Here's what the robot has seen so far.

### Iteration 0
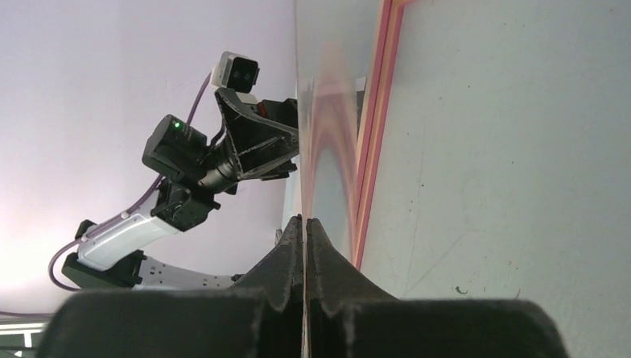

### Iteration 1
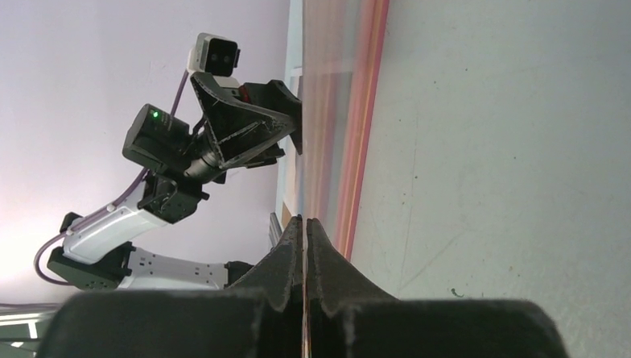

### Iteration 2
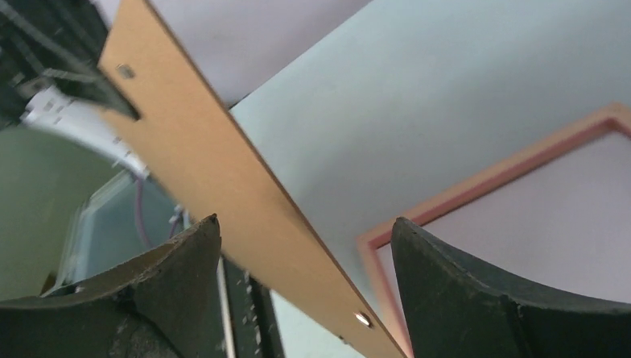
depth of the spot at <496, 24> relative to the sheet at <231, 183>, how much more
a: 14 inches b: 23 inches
a: 14 inches
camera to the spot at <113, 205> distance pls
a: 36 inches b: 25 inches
a: 36 inches
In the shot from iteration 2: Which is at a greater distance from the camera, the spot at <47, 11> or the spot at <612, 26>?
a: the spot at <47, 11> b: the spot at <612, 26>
b: the spot at <612, 26>
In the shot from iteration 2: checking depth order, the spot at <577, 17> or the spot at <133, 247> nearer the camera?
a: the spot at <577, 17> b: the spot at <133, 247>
a: the spot at <577, 17>
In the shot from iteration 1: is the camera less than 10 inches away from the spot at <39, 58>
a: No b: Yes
a: No
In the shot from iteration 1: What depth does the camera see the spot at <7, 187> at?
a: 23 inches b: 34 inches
b: 34 inches
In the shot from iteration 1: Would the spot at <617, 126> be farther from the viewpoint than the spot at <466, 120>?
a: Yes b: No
b: No
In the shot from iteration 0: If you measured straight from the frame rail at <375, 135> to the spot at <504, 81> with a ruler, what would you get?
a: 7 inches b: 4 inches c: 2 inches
a: 7 inches
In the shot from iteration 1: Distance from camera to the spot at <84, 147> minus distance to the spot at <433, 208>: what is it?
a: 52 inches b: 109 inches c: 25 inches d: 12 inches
c: 25 inches
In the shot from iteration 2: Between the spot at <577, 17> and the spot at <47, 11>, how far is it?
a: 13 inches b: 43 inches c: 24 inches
c: 24 inches
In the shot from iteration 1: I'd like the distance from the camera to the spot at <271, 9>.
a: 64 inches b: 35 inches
b: 35 inches
